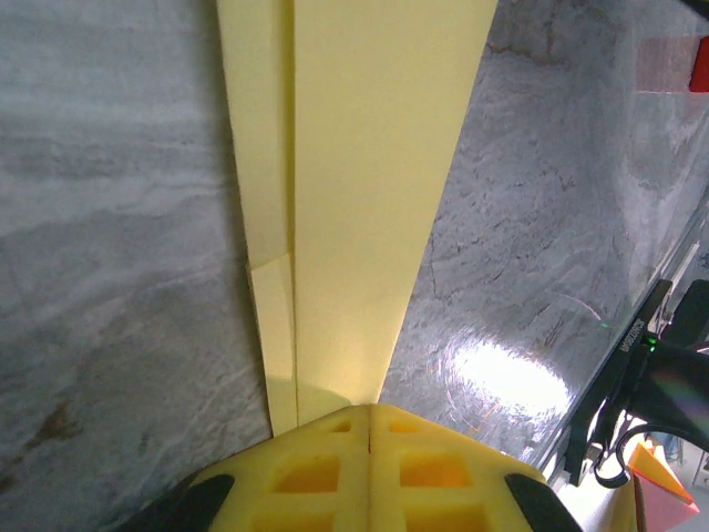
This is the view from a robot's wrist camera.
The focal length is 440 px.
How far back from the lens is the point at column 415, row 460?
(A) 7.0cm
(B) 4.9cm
(A) 7.0cm
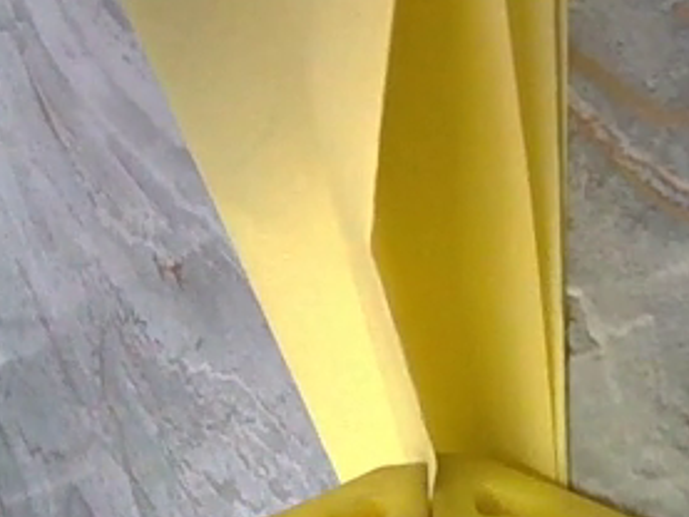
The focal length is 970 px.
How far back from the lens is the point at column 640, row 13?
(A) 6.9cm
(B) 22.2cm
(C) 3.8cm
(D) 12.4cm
(A) 6.9cm
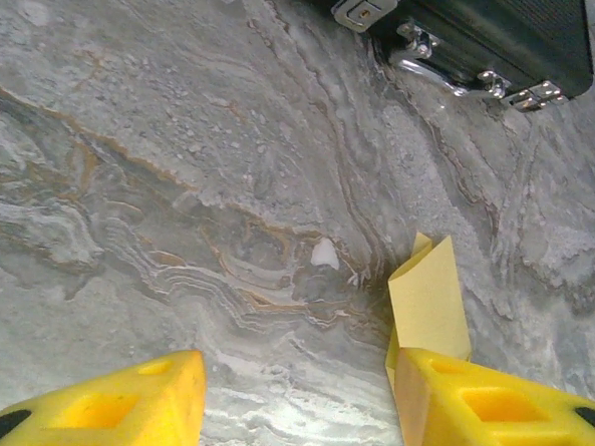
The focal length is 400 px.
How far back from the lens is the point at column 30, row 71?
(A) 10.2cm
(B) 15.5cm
(B) 15.5cm
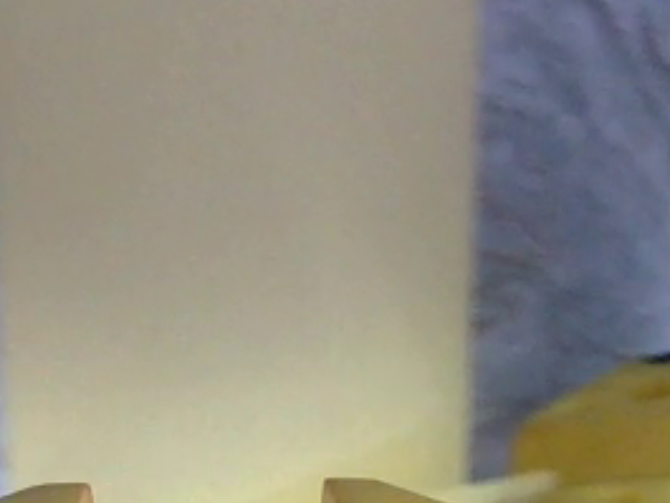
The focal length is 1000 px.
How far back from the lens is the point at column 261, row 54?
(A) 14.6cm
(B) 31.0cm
(A) 14.6cm
